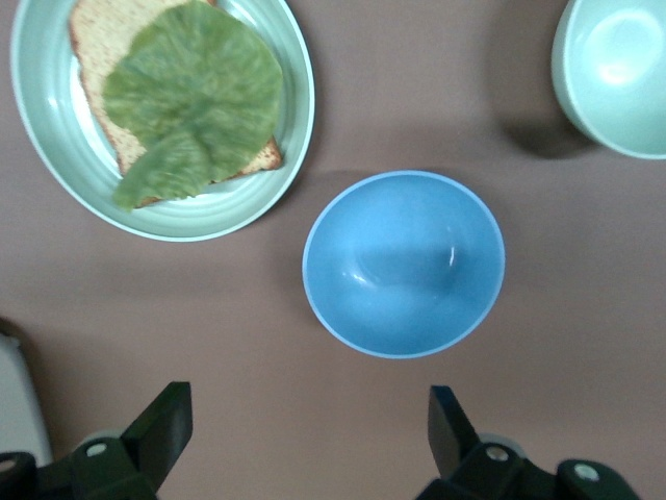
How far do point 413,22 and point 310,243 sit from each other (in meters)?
0.168

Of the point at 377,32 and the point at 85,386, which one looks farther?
the point at 85,386

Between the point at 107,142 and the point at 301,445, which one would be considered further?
the point at 301,445

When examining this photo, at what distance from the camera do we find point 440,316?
307 millimetres

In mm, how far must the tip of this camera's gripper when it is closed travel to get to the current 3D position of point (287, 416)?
233

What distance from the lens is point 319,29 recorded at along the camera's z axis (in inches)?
10.96

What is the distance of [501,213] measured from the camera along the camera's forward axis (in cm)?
31.7

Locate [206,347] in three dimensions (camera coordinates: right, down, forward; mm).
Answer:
(-115, 82, 356)

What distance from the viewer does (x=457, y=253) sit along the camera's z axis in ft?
1.013

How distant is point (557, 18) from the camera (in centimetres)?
27.5

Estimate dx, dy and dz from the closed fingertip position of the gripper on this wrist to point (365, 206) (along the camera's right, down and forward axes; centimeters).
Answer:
(3.2, -9.7, 13.3)

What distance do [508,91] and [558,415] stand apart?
0.956ft

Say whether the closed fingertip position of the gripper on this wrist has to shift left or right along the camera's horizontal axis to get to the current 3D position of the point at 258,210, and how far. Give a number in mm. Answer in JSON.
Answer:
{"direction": "left", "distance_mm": 45}

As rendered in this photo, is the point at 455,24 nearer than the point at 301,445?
Yes

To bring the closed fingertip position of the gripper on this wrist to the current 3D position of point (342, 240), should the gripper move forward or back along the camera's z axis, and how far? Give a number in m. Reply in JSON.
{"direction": "forward", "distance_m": 0.141}

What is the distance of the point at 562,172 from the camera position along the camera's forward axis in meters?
0.306

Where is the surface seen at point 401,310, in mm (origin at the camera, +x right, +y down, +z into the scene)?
(51, 45, 321)

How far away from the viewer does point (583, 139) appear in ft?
0.979

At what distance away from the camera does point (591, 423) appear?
0.374m

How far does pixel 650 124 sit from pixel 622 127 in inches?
0.72

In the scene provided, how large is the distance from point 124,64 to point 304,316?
0.738 feet

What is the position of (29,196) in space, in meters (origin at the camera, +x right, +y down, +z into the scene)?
(-0.243, -0.046, 0.316)

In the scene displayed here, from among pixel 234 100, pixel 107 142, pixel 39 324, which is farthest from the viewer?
pixel 39 324

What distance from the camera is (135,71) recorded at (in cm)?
26.0

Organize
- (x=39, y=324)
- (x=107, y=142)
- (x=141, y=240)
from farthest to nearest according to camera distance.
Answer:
(x=39, y=324) > (x=141, y=240) > (x=107, y=142)

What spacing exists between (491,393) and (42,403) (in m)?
0.419

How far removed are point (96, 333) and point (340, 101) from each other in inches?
11.33
